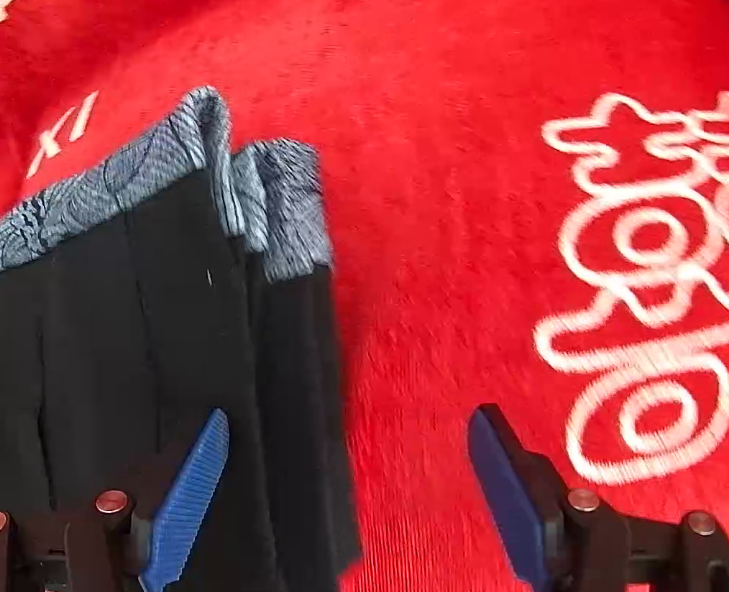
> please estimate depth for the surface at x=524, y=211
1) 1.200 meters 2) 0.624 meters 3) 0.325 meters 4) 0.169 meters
4
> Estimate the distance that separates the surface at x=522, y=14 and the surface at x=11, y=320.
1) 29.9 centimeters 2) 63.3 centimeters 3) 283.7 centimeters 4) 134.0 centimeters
1
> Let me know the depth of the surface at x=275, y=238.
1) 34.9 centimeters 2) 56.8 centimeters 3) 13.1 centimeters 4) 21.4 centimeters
3
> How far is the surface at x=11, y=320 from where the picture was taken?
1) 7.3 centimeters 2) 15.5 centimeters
2
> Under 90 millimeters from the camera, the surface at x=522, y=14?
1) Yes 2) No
2
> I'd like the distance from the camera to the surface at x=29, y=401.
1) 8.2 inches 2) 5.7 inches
2
